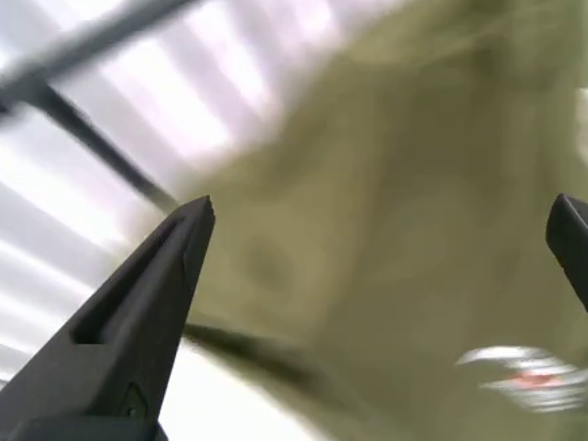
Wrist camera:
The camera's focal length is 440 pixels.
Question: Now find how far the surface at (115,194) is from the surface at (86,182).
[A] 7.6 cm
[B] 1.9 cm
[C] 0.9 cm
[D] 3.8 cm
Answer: [A] 7.6 cm

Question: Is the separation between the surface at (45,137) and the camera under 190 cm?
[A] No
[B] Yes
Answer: [B] Yes

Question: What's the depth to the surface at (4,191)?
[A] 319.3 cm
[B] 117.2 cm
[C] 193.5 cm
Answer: [B] 117.2 cm

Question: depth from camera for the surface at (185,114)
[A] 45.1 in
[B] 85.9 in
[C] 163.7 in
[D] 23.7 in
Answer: [A] 45.1 in

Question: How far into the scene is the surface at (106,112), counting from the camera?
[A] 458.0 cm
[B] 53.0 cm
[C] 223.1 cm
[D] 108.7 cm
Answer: [D] 108.7 cm

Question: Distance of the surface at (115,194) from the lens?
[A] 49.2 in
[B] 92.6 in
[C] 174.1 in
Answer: [A] 49.2 in

